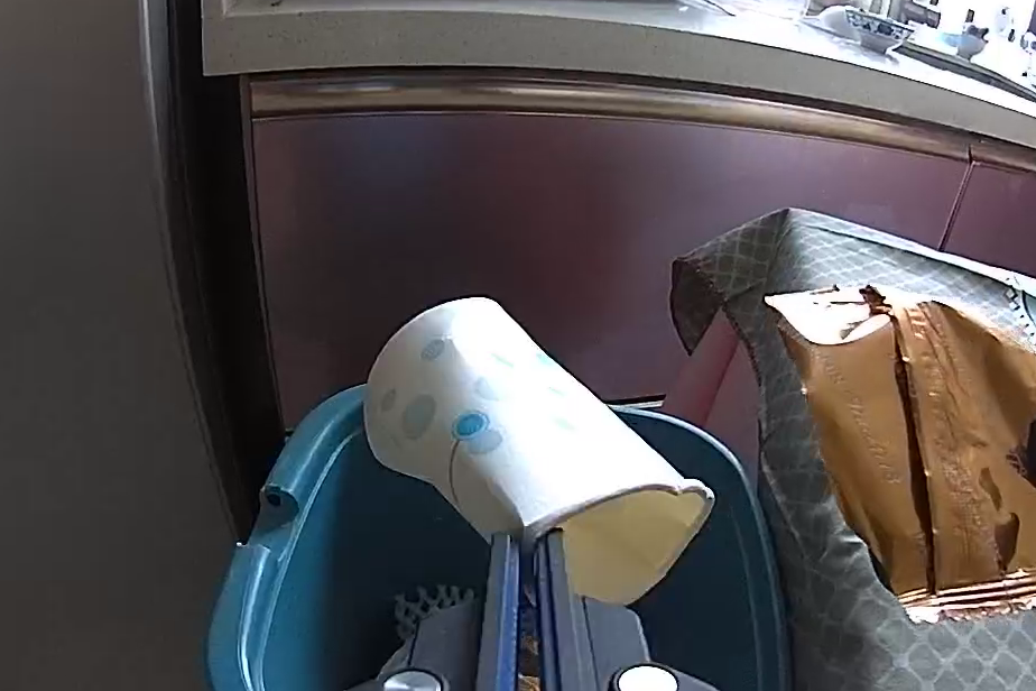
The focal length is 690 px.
> Looking at this photo, is the blue bin near (348,534) or the white paper cup near (466,407) farther from where the picture was taken?
blue bin
> What's the distance between the white paper cup near (466,407) and the blue bin near (348,534) in meters? Number only.
0.185
> How long is the white paper cup near (466,407) at its longest point in meters? Number only.
0.090
